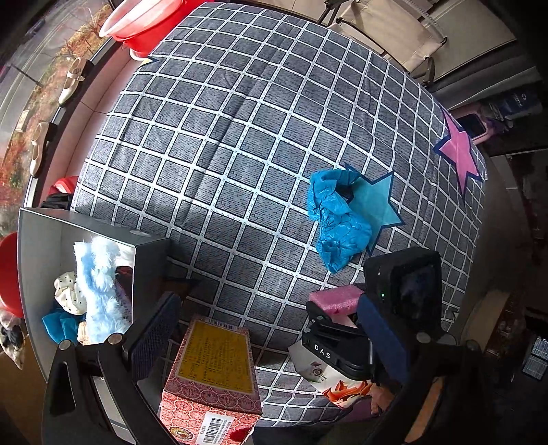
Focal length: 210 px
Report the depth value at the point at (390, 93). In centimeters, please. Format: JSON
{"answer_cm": 26.9}

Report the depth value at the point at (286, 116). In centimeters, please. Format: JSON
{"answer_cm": 24.9}

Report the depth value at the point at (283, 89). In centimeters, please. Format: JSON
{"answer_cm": 24.3}

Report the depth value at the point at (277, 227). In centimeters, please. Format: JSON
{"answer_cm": 26.1}

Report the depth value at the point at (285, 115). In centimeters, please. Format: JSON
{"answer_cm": 24.9}

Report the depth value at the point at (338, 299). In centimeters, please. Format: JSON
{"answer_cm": 24.1}

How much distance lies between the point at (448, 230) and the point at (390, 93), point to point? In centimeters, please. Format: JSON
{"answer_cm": 28.7}

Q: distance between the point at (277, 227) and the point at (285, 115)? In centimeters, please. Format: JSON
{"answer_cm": 15.1}

